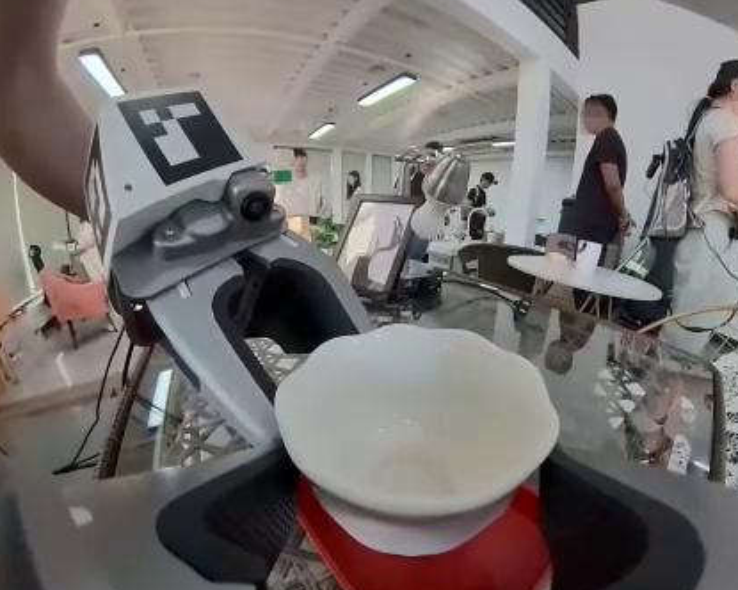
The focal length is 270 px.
### Check which of pixel (x=591, y=416) and pixel (x=418, y=285) is farther from the camera.
It would be pixel (x=418, y=285).

### Nearer to camera: pixel (x=553, y=107), or pixel (x=287, y=137)?
Pixel (x=553, y=107) is in front.

### Camera distance of pixel (x=450, y=173) in centimeters?
Depth: 31.2 centimeters.

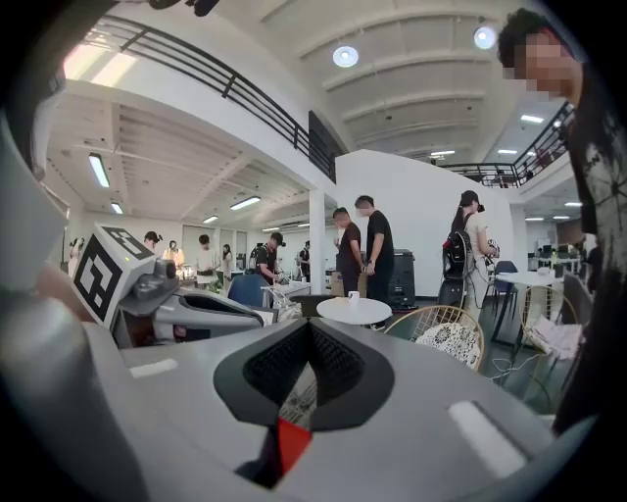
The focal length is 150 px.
### Check which of pixel (x=447, y=228) and pixel (x=199, y=228) is farther from the camera.
It would be pixel (x=199, y=228).

### Nearer to camera: pixel (x=284, y=182), or pixel (x=400, y=142)?
Pixel (x=284, y=182) is in front.

### Camera distance of pixel (x=292, y=204) in centimeters?
Depth: 403.9 centimeters.

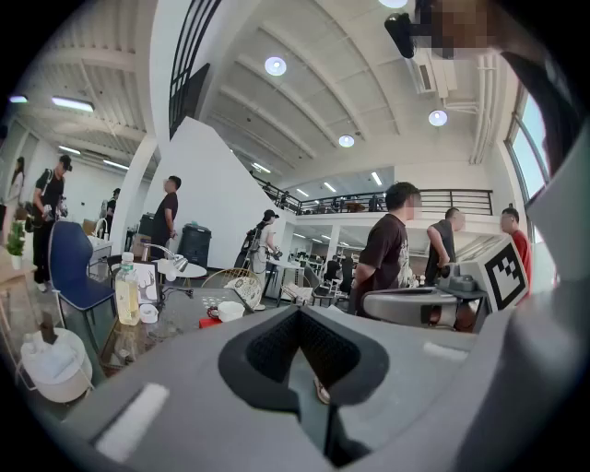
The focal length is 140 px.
### Check which of pixel (x=252, y=141) and pixel (x=314, y=121) is farther from the camera.
It would be pixel (x=252, y=141).

### Nearer to camera: pixel (x=324, y=127), or pixel (x=196, y=157)?
Pixel (x=196, y=157) is in front.

### Camera distance of pixel (x=203, y=289) in centimeters?
Depth: 77.5 centimeters.

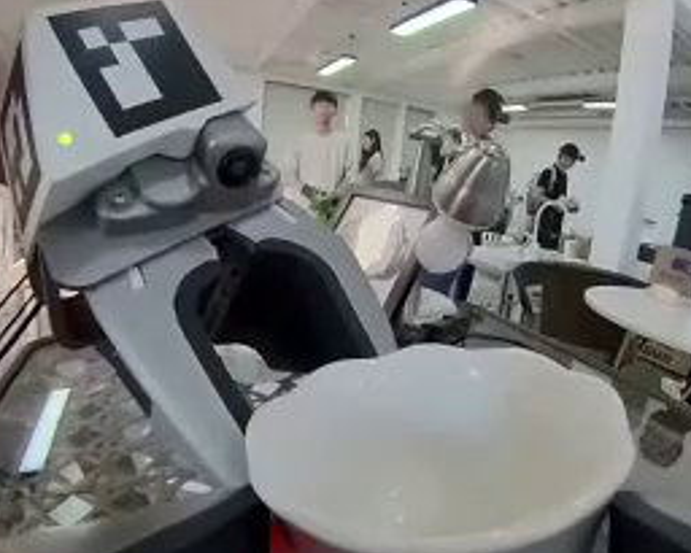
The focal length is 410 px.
### Check which of pixel (x=414, y=200) and pixel (x=371, y=39) is farther from the camera.
It would be pixel (x=371, y=39).

### Nearer to camera: pixel (x=190, y=427), or pixel (x=379, y=263)?
Pixel (x=190, y=427) is in front.

### Camera distance of pixel (x=244, y=246) in centimeters?
Depth: 17.5 centimeters.

